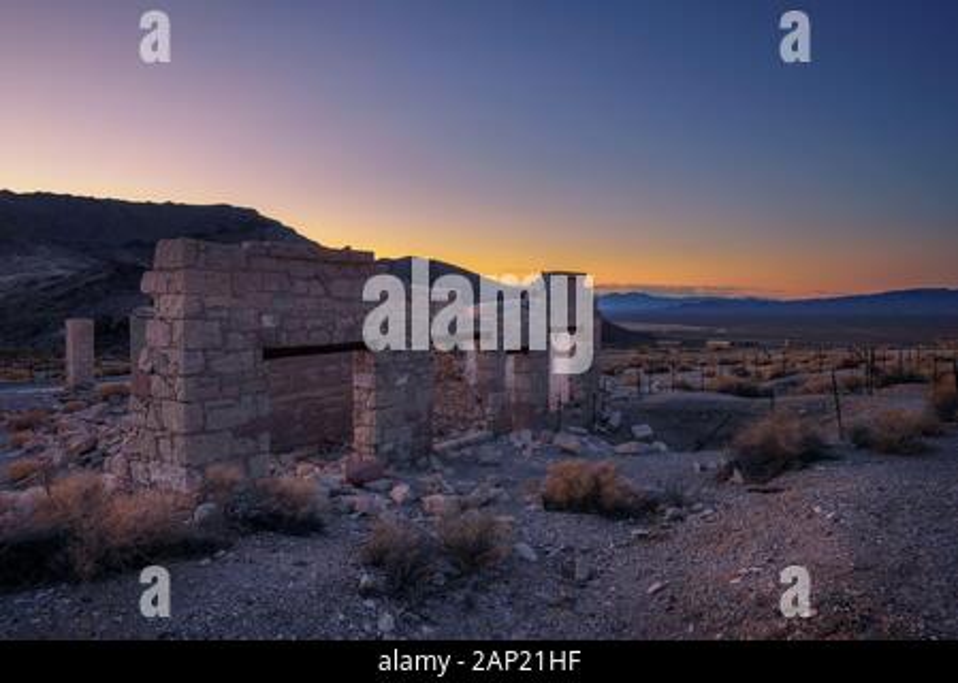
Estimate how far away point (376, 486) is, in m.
9.125
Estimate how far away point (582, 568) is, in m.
6.234
